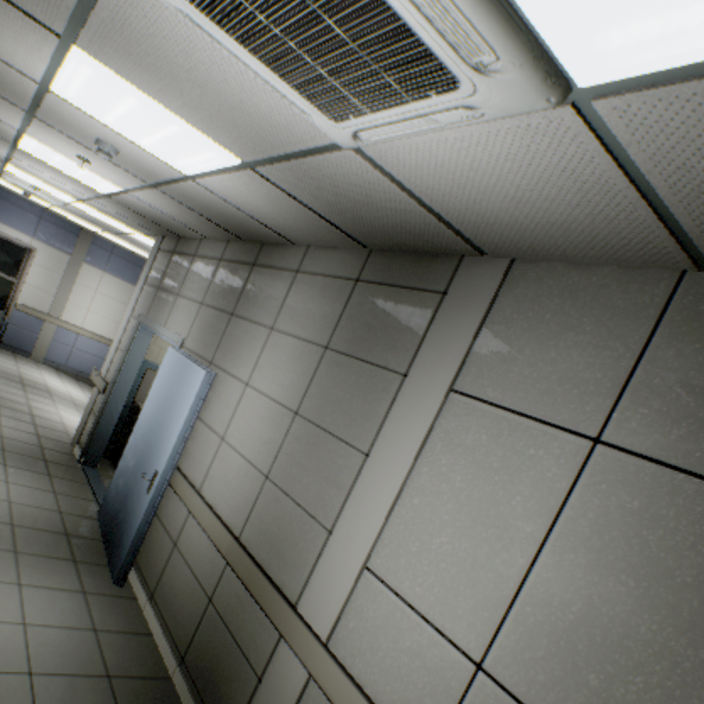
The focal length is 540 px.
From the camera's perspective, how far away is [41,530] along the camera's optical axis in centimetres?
460

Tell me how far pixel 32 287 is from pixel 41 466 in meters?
7.44

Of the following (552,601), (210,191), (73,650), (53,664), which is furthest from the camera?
(210,191)

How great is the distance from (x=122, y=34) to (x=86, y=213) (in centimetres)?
768

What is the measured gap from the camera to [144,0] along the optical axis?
1940mm

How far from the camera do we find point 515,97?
5.07 feet

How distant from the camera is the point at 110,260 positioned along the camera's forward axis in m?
12.9

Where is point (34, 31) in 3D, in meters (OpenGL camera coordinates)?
(-1.48, 1.47, -2.58)

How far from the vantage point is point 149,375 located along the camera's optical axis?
774 cm

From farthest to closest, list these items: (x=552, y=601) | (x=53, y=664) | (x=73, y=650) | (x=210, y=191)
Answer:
(x=210, y=191)
(x=73, y=650)
(x=53, y=664)
(x=552, y=601)

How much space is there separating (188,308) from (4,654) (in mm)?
3774

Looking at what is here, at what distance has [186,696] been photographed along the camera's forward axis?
327cm

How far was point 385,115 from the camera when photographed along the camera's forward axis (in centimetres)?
189

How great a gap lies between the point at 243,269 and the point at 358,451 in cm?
269

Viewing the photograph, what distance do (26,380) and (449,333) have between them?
32.2ft

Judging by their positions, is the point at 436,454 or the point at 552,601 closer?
the point at 552,601

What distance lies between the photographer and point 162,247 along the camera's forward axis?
7.39 m

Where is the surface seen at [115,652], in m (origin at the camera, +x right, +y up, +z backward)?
(-1.69, -2.15, -3.44)

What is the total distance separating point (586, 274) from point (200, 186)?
2.74 m

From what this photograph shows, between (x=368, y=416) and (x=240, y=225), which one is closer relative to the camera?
(x=368, y=416)

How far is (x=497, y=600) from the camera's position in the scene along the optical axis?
7.05ft

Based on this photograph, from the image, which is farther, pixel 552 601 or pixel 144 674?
pixel 144 674

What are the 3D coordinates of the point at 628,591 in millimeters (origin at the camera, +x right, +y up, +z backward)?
(929, -823, -1856)
